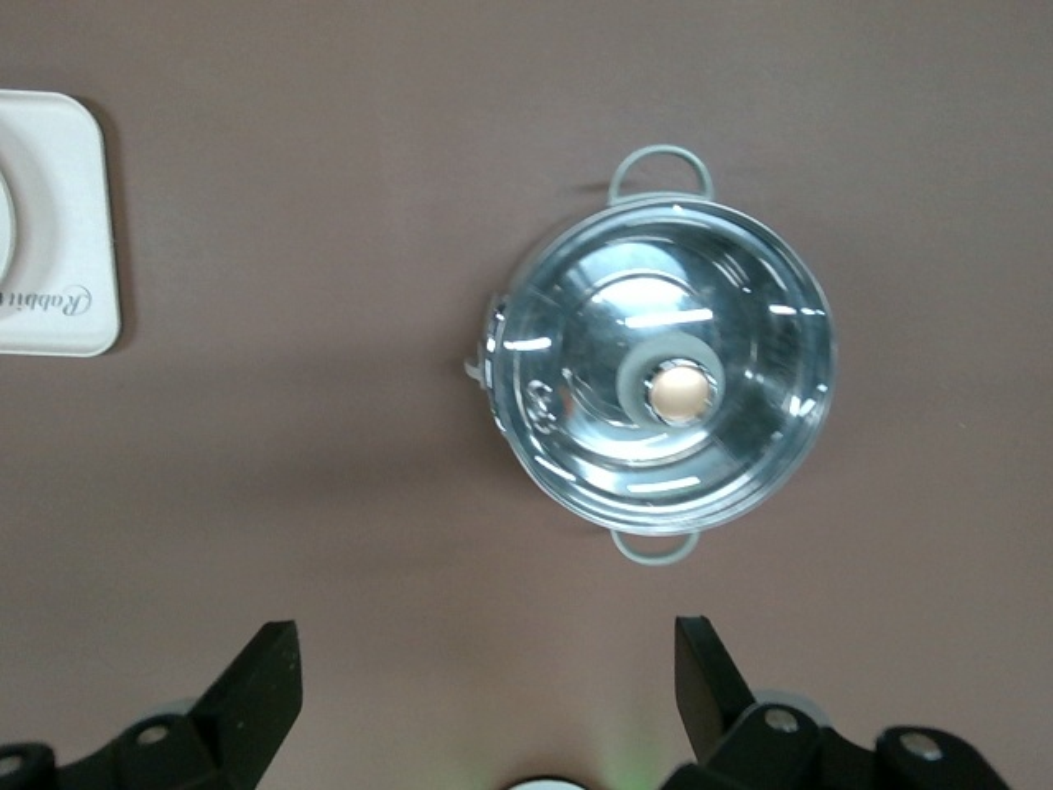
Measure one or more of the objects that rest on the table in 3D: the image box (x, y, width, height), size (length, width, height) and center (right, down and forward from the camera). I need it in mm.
- pot with glass lid: [467, 145, 369, 420]; [288, 260, 182]; [109, -1, 484] mm

